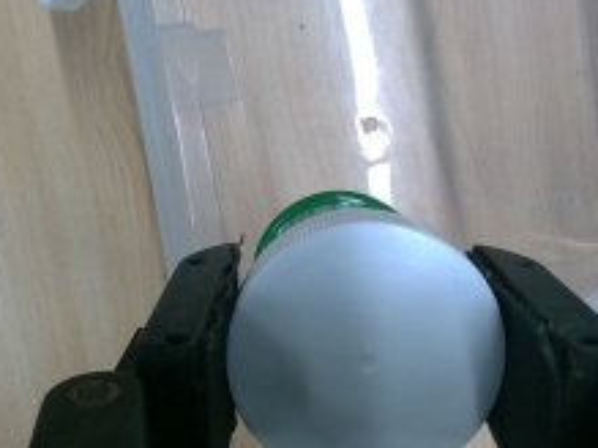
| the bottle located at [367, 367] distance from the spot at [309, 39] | 19 cm |
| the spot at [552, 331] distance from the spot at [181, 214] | 19 cm |
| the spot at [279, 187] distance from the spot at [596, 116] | 14 cm |
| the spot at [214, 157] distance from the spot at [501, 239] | 13 cm |
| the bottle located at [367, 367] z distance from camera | 8 cm |
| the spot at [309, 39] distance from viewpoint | 24 cm |
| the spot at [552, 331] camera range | 8 cm |
